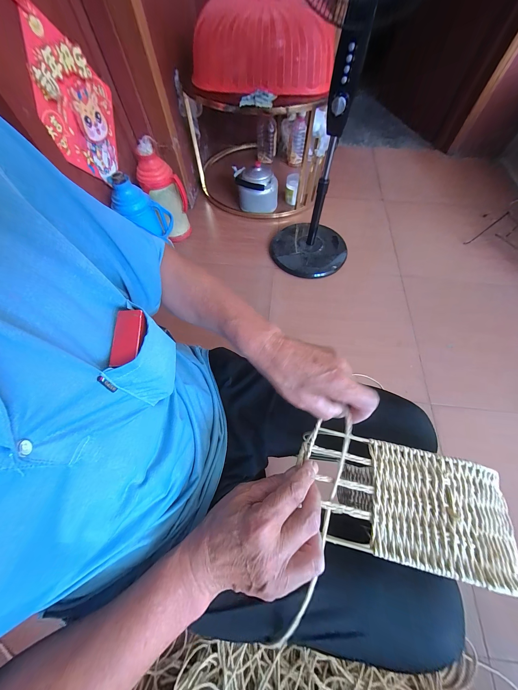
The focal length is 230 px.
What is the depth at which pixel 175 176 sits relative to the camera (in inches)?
36.97

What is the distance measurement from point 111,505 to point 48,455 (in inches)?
3.49

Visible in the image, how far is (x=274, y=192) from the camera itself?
1166 mm

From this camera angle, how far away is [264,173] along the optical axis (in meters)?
1.133

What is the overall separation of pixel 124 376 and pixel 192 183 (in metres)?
1.376

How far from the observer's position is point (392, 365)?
891mm

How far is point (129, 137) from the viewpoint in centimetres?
91.9

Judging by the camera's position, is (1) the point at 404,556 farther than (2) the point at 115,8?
No

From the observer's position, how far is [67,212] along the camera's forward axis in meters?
0.204

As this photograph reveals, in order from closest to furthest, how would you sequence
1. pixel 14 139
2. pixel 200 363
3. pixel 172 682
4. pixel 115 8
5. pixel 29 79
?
pixel 14 139 → pixel 200 363 → pixel 172 682 → pixel 29 79 → pixel 115 8

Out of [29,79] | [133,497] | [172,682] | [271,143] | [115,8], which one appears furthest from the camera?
[271,143]

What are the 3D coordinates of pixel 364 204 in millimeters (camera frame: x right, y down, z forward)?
(573, -760, 1235)

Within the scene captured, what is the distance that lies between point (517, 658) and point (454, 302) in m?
1.110

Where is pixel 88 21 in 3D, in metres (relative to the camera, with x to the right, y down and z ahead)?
(-0.508, -0.965, 0.680)

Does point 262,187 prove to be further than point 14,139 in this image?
Yes

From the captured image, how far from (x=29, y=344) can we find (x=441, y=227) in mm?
1789

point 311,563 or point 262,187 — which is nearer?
point 311,563

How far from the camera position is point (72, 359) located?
17.0cm

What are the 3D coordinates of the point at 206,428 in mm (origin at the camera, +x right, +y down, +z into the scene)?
(-75, 121, 330)

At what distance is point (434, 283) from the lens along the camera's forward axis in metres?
1.130

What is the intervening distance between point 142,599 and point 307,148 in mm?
1473

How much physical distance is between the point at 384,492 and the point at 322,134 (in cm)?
130.3

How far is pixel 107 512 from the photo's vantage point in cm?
21.6
